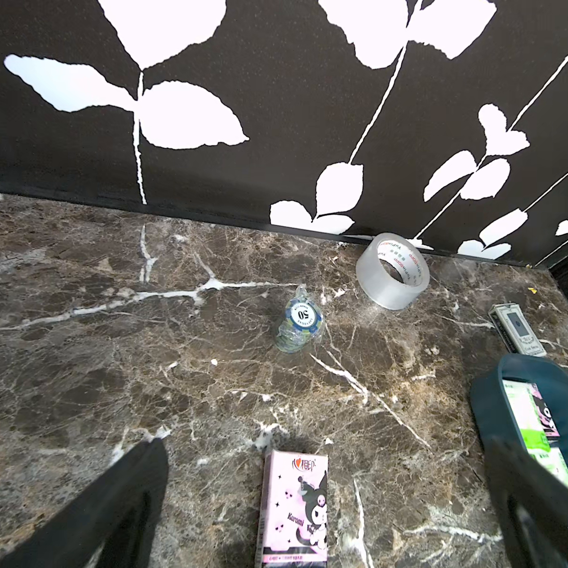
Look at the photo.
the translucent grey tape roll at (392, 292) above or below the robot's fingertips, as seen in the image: above
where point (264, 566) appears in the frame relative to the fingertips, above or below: below
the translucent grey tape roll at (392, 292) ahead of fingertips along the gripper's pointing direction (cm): 31.6
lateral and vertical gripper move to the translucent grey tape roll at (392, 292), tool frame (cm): 8.2 right, 12.8 down
